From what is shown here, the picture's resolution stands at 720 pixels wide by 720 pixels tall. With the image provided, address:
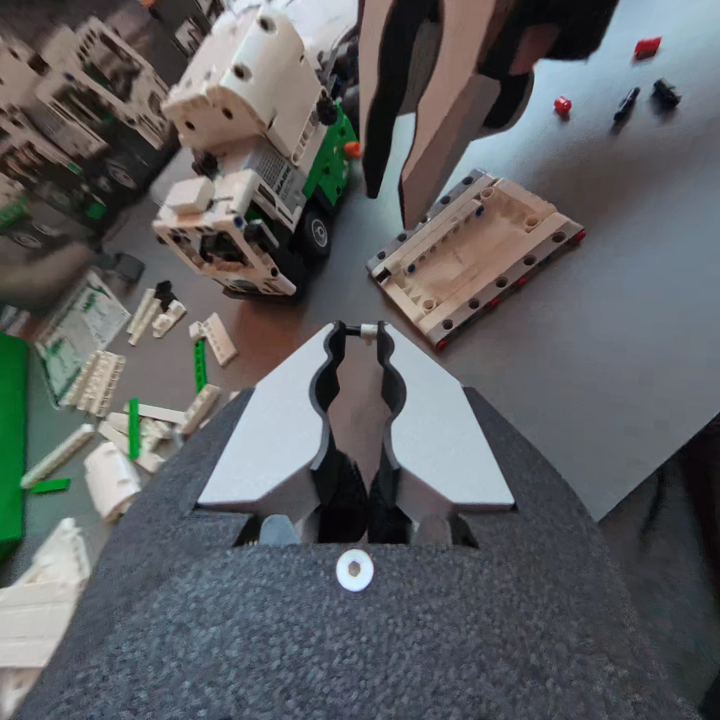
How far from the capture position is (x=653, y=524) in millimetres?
207

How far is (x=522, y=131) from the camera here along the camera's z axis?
17.9 cm

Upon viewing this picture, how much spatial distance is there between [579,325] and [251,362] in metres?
0.190

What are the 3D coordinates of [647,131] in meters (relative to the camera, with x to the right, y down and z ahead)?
(0.141, -0.112, 0.148)

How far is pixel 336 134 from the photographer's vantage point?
0.648 ft

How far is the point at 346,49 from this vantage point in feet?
0.745

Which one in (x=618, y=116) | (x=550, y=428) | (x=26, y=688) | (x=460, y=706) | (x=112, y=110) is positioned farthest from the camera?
(x=112, y=110)

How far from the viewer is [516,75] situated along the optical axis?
0.121 m

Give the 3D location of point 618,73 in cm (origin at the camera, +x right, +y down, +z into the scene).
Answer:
(14.1, -15.6, 16.4)

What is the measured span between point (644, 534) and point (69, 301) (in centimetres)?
60.7

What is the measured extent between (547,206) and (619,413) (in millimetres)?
103

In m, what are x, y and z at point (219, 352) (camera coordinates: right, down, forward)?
(-0.103, -0.005, 0.223)

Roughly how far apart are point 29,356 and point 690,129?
611 millimetres

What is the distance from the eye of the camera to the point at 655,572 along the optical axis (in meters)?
0.194

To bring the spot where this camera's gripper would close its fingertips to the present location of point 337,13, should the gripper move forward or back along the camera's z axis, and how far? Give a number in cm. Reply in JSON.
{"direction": "forward", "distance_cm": 15.1}

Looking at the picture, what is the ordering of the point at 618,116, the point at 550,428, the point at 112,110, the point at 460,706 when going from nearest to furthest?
1. the point at 460,706
2. the point at 550,428
3. the point at 618,116
4. the point at 112,110

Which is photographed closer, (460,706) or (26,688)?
(460,706)

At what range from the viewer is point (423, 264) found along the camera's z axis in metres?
0.177

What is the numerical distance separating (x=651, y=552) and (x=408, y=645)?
25.8cm

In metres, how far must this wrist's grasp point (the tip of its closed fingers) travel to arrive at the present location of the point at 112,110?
0.410

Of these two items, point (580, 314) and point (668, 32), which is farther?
point (668, 32)

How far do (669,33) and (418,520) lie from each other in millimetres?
272

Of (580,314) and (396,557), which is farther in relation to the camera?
(580,314)

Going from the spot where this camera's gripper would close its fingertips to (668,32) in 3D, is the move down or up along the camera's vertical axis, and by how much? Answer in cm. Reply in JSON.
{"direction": "up", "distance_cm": 15.9}

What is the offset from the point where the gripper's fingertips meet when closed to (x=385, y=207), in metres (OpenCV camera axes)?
(0.017, -0.090, 0.053)

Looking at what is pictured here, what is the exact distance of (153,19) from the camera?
0.313m

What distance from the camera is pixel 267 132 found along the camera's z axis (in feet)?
0.517
